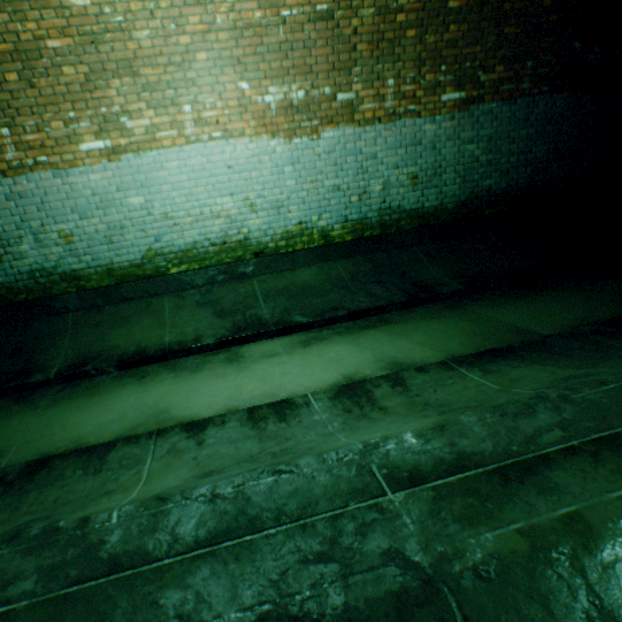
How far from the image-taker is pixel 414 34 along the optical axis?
5853mm

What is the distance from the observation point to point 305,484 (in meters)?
2.07

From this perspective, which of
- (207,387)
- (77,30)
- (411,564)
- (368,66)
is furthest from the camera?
(368,66)

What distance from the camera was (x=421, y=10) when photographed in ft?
18.7

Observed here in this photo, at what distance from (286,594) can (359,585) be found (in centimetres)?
26

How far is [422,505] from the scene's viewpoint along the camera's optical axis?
1874 mm

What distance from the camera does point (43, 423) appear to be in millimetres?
3884

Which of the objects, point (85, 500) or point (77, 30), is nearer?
point (85, 500)

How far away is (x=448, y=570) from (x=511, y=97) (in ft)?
22.9

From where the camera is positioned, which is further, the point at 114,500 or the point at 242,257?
the point at 242,257

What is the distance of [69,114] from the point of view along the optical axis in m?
5.13

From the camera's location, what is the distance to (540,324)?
4.60 meters

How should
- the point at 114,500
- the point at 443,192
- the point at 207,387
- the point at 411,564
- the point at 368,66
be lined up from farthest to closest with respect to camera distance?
the point at 443,192
the point at 368,66
the point at 207,387
the point at 114,500
the point at 411,564

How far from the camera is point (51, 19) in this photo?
4589mm

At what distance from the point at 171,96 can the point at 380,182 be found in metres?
3.12

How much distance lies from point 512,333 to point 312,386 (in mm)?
2143

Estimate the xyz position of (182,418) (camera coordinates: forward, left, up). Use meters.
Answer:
(3.69, 1.13, -0.94)

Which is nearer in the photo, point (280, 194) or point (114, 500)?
point (114, 500)

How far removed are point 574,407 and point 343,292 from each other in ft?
12.2

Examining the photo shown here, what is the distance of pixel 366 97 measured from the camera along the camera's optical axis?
603 cm

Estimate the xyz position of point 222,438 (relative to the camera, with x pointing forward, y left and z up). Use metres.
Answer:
(3.08, 0.65, -0.92)

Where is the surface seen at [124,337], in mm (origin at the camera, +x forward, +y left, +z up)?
(5300, 2362, -339)

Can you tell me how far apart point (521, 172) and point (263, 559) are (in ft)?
23.5
